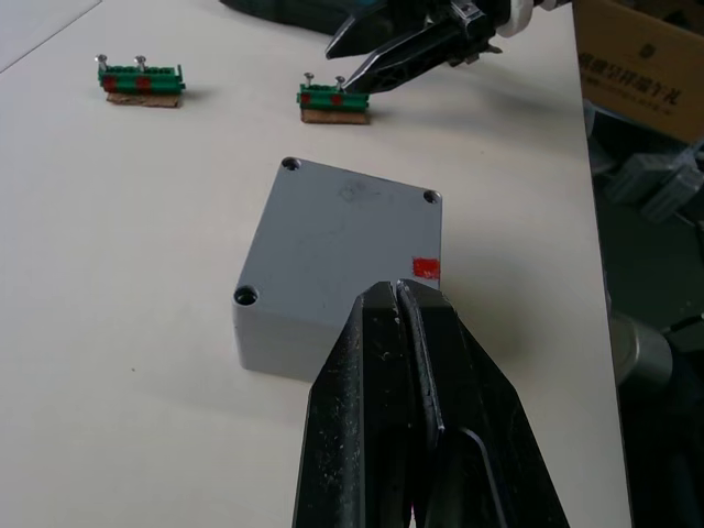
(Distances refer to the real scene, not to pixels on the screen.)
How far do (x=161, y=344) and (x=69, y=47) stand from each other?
0.791ft

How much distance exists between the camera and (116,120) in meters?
0.27

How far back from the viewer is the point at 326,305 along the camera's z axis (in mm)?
153

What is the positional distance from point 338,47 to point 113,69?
0.14 metres

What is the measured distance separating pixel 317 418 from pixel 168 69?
0.28m

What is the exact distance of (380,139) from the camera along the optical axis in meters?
0.29

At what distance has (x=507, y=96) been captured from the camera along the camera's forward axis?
1.171 feet

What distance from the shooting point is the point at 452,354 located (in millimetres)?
67

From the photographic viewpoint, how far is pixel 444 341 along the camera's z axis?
0.227 feet

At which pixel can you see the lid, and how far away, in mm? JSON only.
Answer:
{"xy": [347, 226], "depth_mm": 174}

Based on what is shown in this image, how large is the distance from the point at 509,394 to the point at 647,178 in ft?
5.03

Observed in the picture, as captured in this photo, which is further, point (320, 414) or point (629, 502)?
point (629, 502)

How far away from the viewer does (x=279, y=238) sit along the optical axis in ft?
0.54

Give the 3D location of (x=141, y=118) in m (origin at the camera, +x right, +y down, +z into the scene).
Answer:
(-0.134, -0.091, 0.270)

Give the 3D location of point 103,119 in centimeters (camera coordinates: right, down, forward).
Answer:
(-15.4, -8.8, 26.4)

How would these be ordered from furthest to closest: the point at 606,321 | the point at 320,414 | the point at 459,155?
the point at 459,155 > the point at 606,321 > the point at 320,414

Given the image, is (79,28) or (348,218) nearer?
(348,218)

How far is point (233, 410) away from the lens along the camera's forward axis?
0.580 ft
